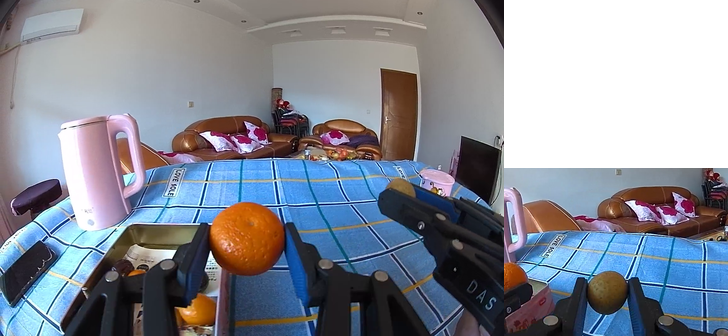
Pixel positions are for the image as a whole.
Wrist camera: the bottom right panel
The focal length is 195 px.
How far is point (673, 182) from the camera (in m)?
3.493
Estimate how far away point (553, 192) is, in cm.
241.9
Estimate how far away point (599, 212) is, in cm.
270.7
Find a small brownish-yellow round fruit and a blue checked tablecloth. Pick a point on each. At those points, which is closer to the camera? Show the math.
Small brownish-yellow round fruit: at (607, 292), depth: about 10.8 cm
Blue checked tablecloth: at (698, 284), depth: about 33.4 cm
Comparison: 10.8 < 33.4
Answer: small brownish-yellow round fruit
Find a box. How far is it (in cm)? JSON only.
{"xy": [537, 299], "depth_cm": 26.3}
